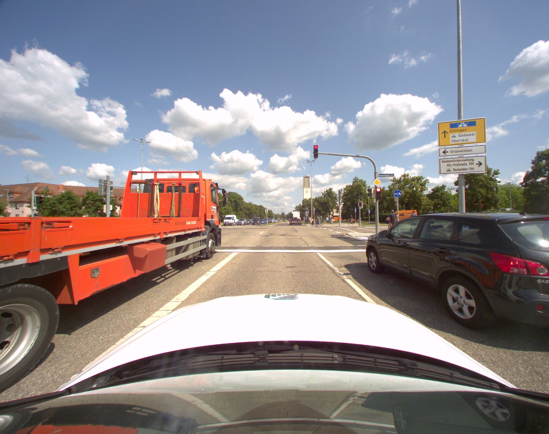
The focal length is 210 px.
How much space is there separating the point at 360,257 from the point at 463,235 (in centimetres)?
460

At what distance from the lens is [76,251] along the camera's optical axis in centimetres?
253

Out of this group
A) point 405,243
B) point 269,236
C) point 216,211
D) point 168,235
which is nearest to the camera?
point 405,243

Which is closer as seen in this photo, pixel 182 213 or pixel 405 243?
pixel 405 243

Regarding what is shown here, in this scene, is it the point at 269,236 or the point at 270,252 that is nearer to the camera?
the point at 270,252

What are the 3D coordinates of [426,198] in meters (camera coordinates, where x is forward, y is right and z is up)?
(37.09, 26.83, 3.08)

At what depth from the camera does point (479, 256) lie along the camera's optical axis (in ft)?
8.69

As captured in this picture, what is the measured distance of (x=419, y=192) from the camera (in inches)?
1493

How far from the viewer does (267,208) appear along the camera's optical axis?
40477 mm

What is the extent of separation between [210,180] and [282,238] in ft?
22.0

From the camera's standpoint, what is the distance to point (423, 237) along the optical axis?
369cm

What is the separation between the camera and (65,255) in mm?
2426

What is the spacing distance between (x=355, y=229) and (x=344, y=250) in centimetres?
1311

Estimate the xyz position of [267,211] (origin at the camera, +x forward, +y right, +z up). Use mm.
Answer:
(40499, -2192, 757)

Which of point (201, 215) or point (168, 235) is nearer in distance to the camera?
point (168, 235)

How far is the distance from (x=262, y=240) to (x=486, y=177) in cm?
4370

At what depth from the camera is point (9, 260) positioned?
73.9 inches

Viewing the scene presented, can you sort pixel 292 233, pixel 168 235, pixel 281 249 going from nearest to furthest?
pixel 168 235 < pixel 281 249 < pixel 292 233

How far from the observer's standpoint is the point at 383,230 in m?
4.85

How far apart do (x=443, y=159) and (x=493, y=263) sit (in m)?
9.87

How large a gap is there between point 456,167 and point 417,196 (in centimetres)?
3329

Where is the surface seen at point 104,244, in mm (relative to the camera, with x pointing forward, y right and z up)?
(2904, -2461, -405)

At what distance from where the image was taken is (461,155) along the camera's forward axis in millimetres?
11561
